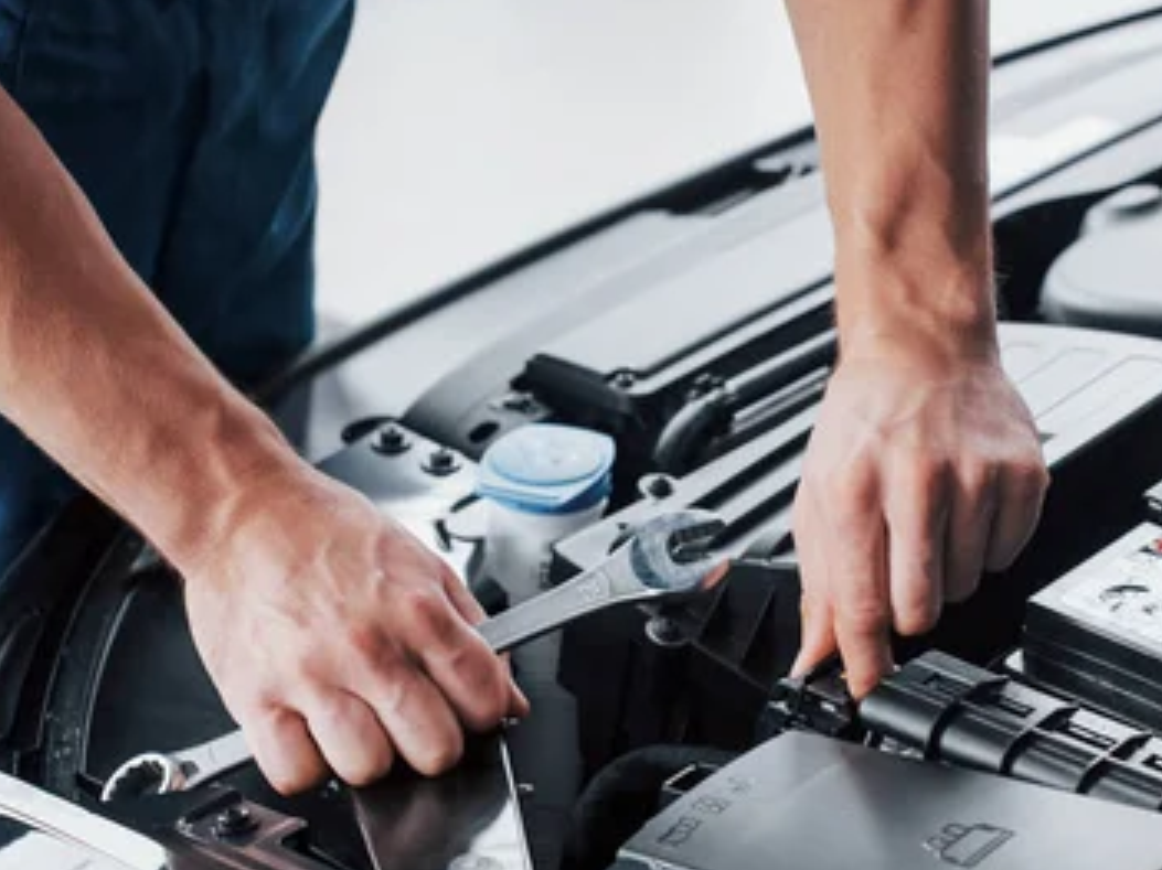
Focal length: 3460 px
In real life, the wrench is about 0.27 meters long.
At its longest, the blue reservoir cap measures roughly 0.06 meters.
The camera sees the wrench at a depth of 1.38 meters.
